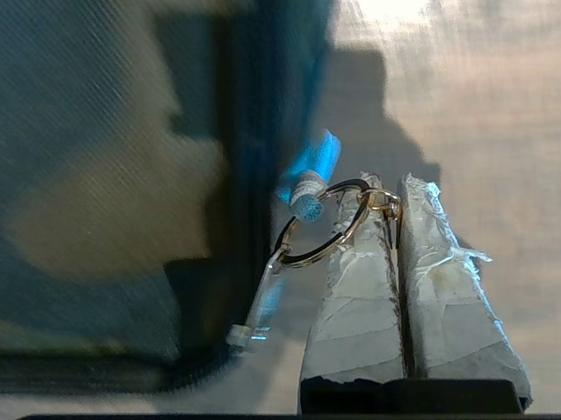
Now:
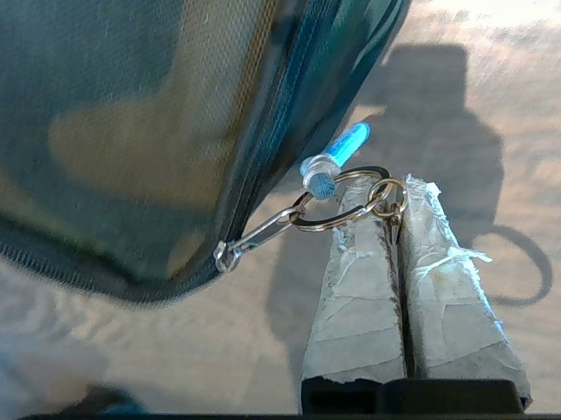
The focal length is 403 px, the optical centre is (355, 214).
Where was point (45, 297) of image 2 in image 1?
out of view
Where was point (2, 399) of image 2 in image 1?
out of view
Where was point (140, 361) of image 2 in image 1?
out of view
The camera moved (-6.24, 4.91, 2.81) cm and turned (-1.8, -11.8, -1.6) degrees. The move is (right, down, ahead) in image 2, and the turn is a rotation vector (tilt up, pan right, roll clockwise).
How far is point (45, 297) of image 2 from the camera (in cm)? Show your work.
Same point in image 1: out of view, so can't triangulate
Estimated depth ≈ 40.5 cm
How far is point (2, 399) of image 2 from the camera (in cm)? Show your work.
Same point in image 1: out of view, so can't triangulate
Estimated depth ≈ 51.9 cm
